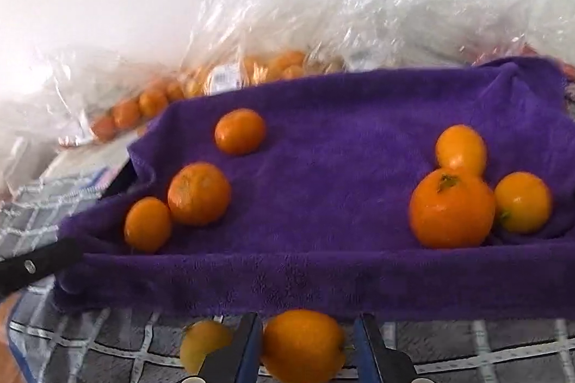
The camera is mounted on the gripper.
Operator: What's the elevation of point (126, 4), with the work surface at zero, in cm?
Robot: 16.5 centimetres
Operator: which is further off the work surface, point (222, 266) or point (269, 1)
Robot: point (269, 1)
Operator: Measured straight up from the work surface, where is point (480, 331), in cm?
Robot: 0.0 centimetres
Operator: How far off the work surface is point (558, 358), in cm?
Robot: 0.0 centimetres
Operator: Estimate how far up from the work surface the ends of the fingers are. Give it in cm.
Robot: 2.1 centimetres
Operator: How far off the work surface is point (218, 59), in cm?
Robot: 4.8 centimetres
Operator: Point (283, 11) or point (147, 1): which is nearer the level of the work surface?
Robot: point (283, 11)
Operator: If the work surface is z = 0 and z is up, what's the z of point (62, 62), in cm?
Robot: 13.2 centimetres
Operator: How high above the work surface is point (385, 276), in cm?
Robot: 2.8 centimetres
